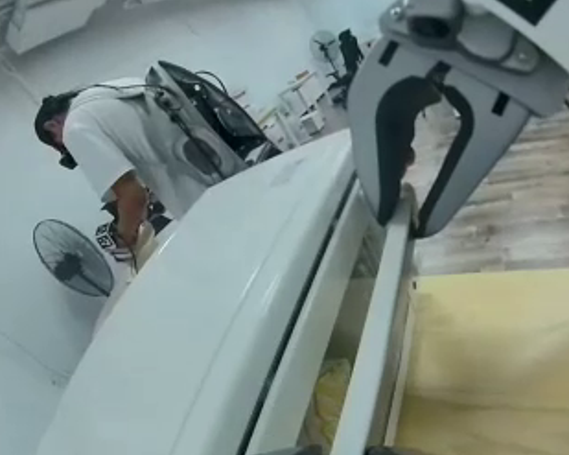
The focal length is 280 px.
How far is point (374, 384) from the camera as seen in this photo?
9.8 centimetres

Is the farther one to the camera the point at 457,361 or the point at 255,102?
the point at 255,102

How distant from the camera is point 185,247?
250mm

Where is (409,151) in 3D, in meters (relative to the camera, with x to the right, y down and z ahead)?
(0.081, -0.054, 0.181)

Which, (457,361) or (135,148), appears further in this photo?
(135,148)

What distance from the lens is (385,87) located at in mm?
151

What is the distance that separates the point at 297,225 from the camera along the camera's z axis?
0.165 meters

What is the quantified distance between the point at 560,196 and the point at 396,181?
1745 mm

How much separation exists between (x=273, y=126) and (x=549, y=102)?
4.244 m

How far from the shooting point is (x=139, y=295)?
232 mm

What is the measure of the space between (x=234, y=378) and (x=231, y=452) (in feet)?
0.107

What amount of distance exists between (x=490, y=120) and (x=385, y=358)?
132mm

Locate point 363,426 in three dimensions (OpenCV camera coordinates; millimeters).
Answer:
(30, 78, 87)

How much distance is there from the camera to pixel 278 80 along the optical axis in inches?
200.18

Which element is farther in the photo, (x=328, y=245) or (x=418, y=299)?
(x=418, y=299)

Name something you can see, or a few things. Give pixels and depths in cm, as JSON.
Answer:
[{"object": "handle", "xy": [378, 328], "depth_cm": 11.4}]

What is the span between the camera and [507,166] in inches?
60.88

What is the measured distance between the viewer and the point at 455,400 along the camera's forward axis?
241 mm
